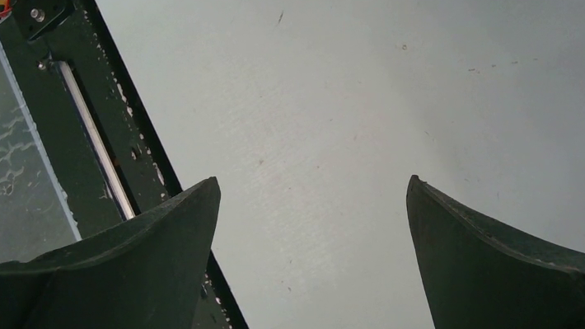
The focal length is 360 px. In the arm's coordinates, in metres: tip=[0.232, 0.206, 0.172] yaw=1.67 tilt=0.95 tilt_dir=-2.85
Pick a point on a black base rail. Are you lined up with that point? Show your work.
Black base rail: at (68, 164)
Going straight down, the gripper lands at: (361, 172)
Offset right in the picture: about -0.316 m
Offset up in the picture: about 0.004 m
Picture right, in the arm's axes = (cos(yaw), sin(yaw)) = (cos(1.67), sin(1.67)) = (-0.099, 0.995)
Picture up, in the arm's axes = (-sin(yaw), cos(yaw)) = (-0.995, -0.099)
Move = offset right * picture right + offset up * picture up = -0.316 * (-0.099, 0.995) + 0.004 * (-0.995, -0.099) = (0.027, -0.315) m
Goal = tip + move = (0.232, 0.206) + (0.027, -0.315) = (0.259, -0.109) m
Distance to move = sqrt(0.027^2 + (-0.315)^2) = 0.316 m
Lined up (within 0.02 m)? 0.316 >= 0.02, so no
